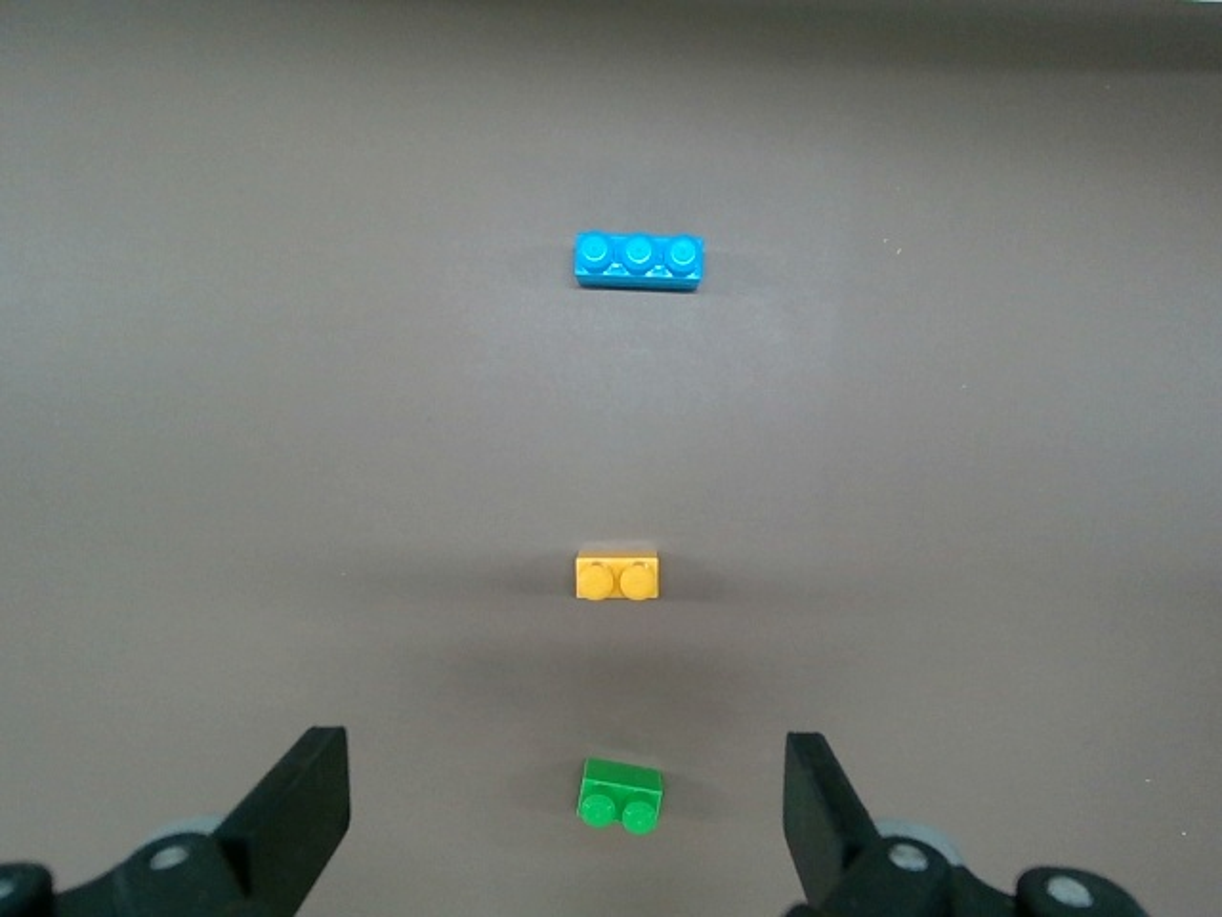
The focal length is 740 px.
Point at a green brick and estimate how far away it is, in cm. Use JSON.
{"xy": [621, 793], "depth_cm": 56.6}
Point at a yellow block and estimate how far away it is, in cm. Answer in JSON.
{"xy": [608, 574], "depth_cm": 54.9}
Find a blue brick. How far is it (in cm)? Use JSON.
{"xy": [625, 262], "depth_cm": 53.6}
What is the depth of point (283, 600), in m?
0.60
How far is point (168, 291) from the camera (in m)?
0.58
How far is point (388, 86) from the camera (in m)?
0.57
